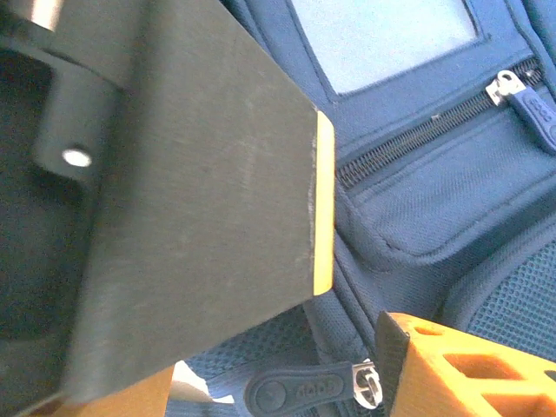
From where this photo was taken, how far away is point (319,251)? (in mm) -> Its depth is about 68 millimeters.
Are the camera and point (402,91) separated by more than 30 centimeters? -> no
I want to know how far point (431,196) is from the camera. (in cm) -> I'd say 14.2 centimeters.
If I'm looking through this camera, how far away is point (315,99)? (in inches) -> The depth is 5.9 inches.
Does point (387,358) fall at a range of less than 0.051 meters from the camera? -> no
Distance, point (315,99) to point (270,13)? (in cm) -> Roughly 4.8 centimeters.
